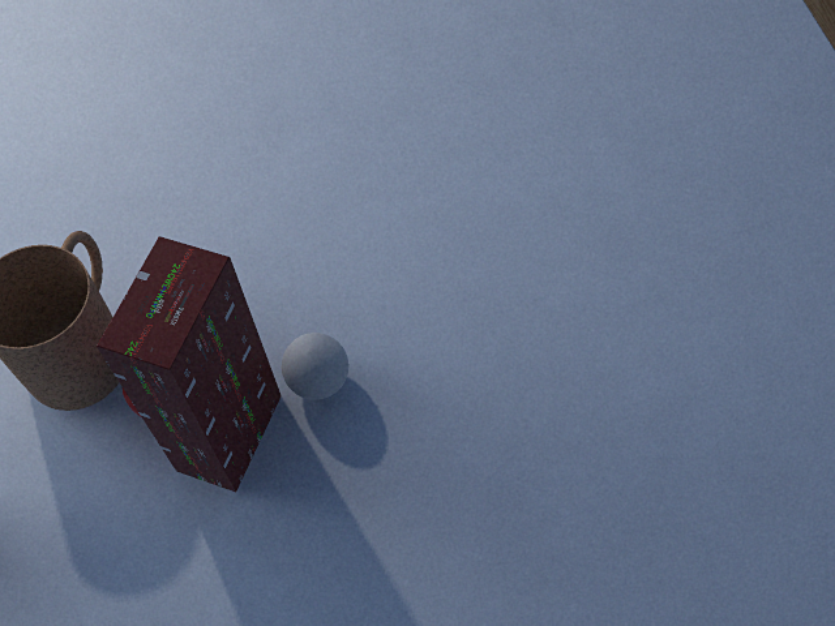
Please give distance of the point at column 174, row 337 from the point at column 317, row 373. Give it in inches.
Roughly 8 in.

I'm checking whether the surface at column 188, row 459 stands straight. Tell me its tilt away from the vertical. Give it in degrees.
Roughly 0°.

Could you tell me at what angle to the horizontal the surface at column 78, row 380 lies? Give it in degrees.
Roughly 89°.

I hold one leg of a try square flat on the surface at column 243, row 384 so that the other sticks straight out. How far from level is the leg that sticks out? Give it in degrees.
Roughly 0°.

